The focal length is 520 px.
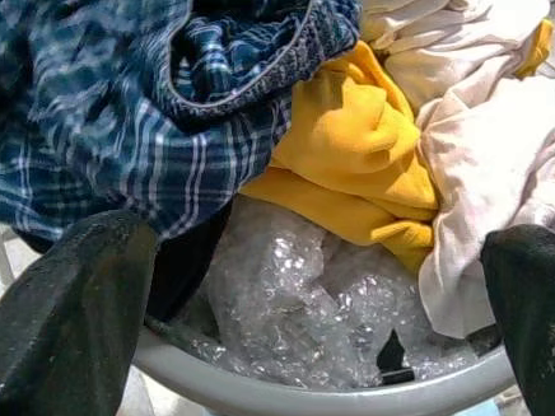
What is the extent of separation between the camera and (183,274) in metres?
0.25

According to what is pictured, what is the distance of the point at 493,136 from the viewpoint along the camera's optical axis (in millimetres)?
281

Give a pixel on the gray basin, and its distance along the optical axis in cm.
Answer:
[390, 405], 21.7 cm

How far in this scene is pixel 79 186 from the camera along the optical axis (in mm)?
229

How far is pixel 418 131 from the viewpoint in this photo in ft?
0.93

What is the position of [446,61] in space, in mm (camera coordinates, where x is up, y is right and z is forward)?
(89, 103, 309)

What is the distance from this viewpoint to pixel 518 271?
0.283 ft

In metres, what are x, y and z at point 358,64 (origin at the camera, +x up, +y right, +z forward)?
(0.075, 0.042, 0.269)

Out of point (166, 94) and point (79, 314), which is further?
point (166, 94)

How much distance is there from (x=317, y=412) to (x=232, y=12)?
0.579ft

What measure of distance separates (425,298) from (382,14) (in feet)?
0.59

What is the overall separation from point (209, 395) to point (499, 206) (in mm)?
171

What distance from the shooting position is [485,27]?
31.6 centimetres

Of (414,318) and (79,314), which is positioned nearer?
(79,314)

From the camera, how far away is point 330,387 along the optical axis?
244 millimetres

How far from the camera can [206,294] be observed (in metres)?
0.27

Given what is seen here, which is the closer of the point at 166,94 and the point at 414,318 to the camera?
the point at 166,94

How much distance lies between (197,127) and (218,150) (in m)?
0.01
